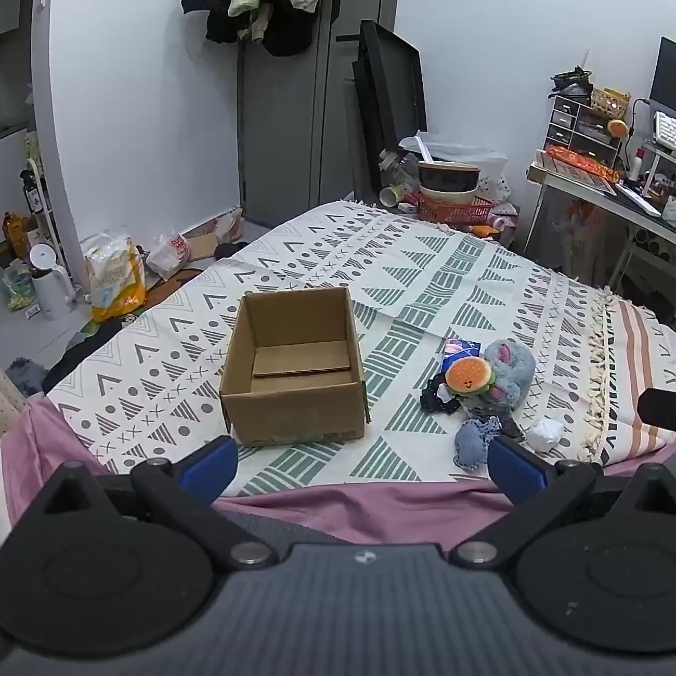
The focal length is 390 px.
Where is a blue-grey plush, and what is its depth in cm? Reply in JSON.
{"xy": [511, 367], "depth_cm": 49.8}
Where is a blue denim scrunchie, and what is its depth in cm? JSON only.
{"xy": [475, 442], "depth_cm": 42.4}
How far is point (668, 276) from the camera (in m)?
0.990
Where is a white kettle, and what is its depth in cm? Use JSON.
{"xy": [51, 286], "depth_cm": 113.0}
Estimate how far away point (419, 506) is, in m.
0.391
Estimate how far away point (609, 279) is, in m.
1.041
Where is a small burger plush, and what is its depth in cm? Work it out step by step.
Pixel: (470, 377)
Opposite edges: (445, 381), (492, 371)
Span in pixels = √((492 − 445)² + (381 − 371)²) = 48 px
True span ≈ 6.2 cm
Depth = focal length × true span / span in pixels = 390 × 6.2 / 48 = 50.4 cm
